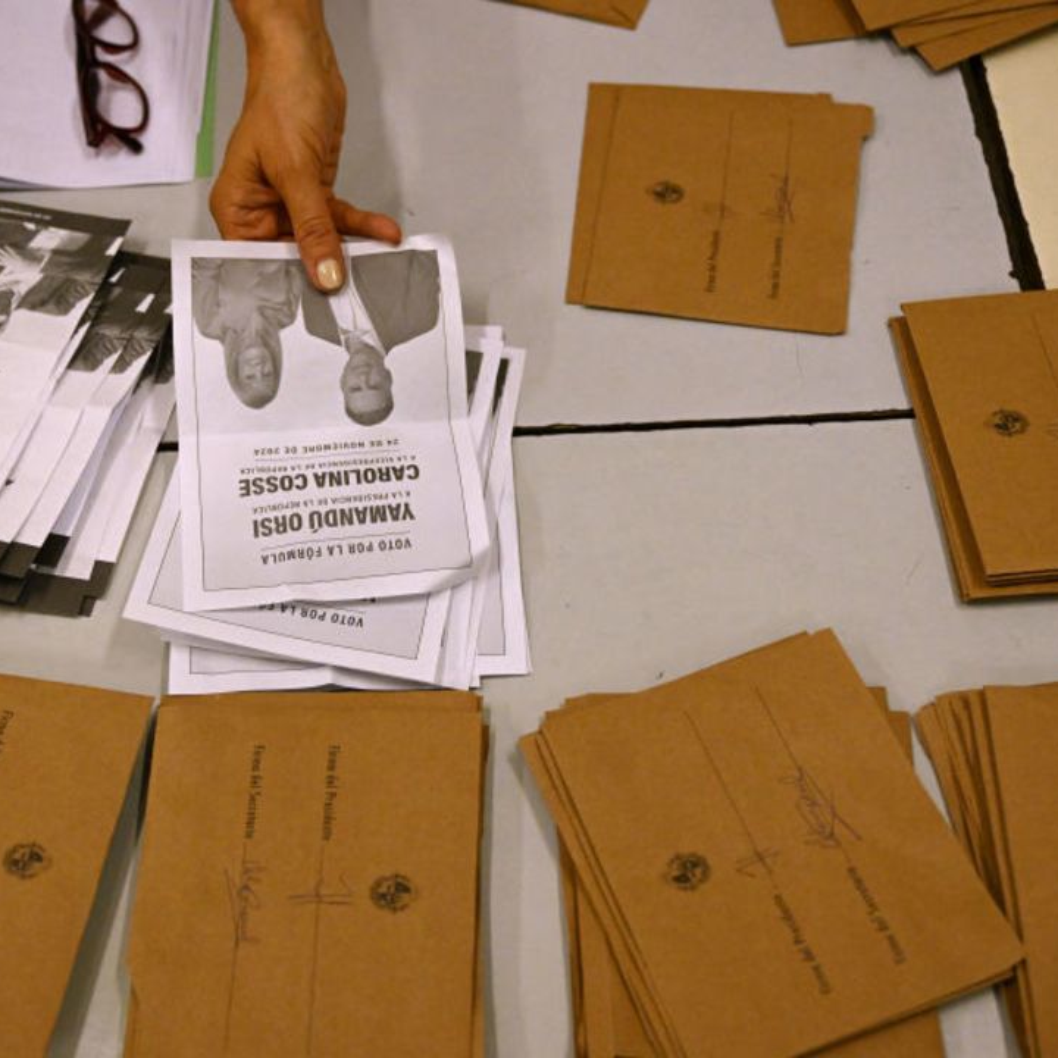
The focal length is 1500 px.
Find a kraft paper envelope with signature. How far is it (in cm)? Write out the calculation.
Pixel: (766, 855)
Endpoints: (567, 709), (947, 998)
Size in the image = sqrt((947 - 567)**2 + (998 - 709)**2) = 477 px
Actual size ~ 19.4 cm
Depth = focal length * actual size / size in the image = 1500 * 19.4 / 477 = 61.0 cm
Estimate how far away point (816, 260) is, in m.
0.767
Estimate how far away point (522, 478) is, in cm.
72.4
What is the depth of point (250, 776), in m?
0.637
